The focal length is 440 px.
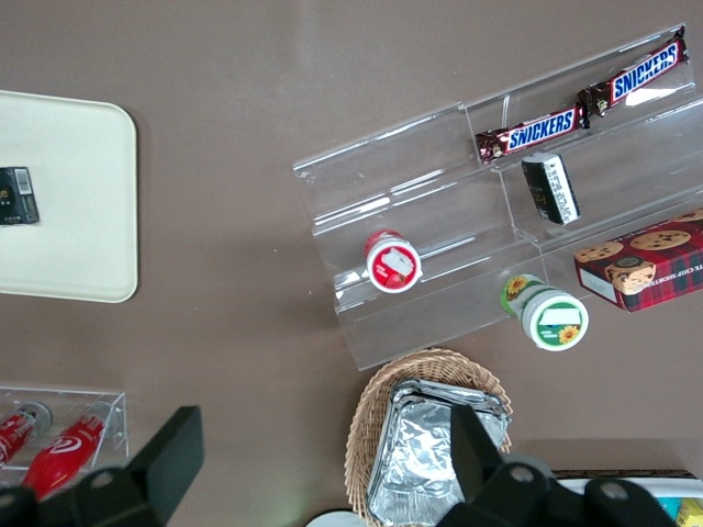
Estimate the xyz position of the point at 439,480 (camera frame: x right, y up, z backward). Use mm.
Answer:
(107, -288, -573)

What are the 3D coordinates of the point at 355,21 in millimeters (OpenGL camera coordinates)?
(-3, 284, -520)

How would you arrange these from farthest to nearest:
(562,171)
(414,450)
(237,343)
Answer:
1. (237,343)
2. (414,450)
3. (562,171)

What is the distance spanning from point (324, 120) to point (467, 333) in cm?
32.5

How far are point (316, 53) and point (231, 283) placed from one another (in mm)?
316

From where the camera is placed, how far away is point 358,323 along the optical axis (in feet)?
1.646

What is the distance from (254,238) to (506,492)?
524 millimetres

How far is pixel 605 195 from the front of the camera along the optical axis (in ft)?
1.877

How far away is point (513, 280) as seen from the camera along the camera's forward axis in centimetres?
44.6

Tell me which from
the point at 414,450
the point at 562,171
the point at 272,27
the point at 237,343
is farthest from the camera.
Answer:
the point at 237,343

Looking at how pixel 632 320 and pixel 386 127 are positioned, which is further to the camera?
pixel 632 320

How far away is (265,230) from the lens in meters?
0.581

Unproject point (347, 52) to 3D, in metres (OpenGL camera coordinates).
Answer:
(-0.013, 0.251, -0.527)

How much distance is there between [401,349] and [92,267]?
426 millimetres

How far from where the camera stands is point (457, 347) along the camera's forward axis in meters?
0.628

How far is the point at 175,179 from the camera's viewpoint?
0.562 metres

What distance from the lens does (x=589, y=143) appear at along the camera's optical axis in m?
0.552

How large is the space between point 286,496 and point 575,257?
547 mm

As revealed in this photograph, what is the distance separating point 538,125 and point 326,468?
0.562 m

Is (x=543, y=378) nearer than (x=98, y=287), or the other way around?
(x=98, y=287)

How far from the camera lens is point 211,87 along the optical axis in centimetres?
53.5

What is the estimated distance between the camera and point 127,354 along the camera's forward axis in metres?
0.623
